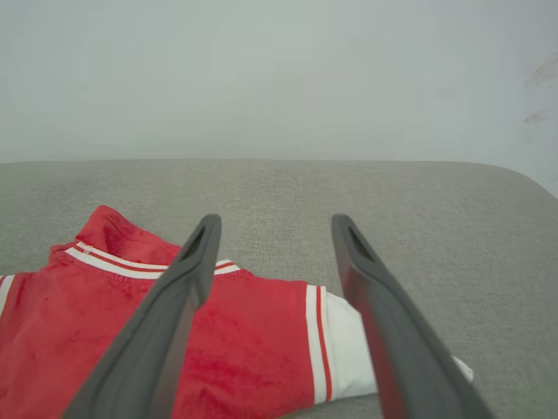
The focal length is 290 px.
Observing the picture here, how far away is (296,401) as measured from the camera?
18.1 cm

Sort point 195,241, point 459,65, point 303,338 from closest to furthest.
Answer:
point 195,241, point 303,338, point 459,65

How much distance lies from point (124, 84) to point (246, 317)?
586mm

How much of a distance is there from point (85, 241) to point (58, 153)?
0.60 meters

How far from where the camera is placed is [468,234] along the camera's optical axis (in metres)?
0.32

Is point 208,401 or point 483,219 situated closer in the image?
point 208,401

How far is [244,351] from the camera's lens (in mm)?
197

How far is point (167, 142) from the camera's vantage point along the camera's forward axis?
654mm

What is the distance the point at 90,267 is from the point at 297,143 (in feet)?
1.57

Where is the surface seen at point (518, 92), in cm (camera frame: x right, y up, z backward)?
(46.2, 22.7, -53.8)

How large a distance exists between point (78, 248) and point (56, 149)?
60.3 cm

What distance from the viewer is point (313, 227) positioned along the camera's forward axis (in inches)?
12.81

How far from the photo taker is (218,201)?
371 mm

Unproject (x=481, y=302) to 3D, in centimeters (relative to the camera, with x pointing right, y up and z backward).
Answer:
(17.7, -8.2, -24.8)

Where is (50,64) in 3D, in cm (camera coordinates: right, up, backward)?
(-48.4, 30.6, -56.8)

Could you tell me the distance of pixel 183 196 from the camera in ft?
1.26

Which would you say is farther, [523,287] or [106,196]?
[106,196]

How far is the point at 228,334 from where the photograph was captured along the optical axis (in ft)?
0.68

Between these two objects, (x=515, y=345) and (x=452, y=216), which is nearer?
(x=515, y=345)

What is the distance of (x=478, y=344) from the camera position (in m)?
0.22

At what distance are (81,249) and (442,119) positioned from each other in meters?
0.65

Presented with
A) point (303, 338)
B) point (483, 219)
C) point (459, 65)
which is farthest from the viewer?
point (459, 65)

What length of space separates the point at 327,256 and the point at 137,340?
0.24m
